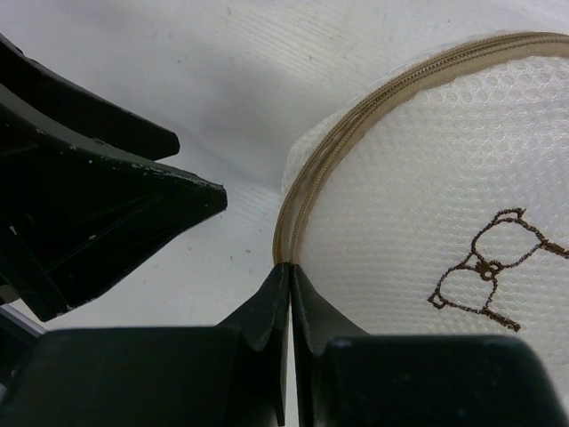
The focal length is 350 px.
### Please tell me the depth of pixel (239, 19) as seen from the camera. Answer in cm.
23.1 centimeters

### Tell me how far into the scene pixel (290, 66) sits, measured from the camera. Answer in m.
0.229 meters

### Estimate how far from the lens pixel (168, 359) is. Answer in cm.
3.2 centimeters

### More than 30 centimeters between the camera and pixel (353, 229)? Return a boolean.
false

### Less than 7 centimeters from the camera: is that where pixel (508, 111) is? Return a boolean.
false

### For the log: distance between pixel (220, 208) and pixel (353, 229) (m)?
0.064 meters

